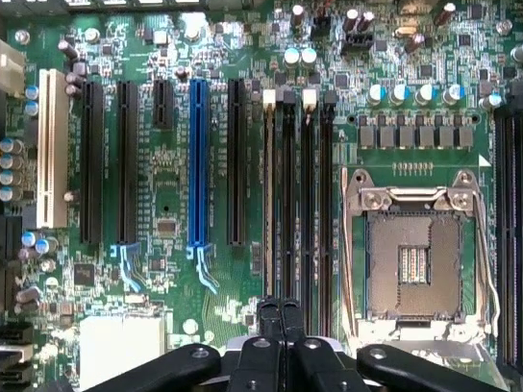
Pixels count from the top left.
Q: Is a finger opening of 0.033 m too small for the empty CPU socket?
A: Yes.
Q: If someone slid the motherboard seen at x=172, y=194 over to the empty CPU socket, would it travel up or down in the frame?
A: Down.
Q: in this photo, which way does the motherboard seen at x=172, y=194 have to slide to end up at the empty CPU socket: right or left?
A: Right.
